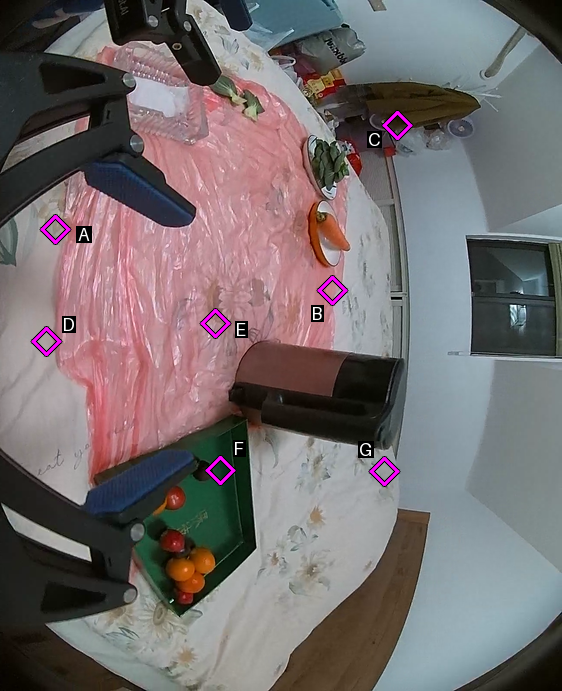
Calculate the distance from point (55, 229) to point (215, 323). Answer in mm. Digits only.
226
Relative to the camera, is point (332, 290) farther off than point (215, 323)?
yes
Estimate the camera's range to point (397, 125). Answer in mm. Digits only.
1259
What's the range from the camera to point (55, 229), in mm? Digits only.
150
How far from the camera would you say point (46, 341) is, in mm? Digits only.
156
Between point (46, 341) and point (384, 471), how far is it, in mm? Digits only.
1246
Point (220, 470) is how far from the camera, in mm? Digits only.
354
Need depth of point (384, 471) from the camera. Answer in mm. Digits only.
1012
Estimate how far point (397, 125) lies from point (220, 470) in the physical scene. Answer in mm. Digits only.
2138
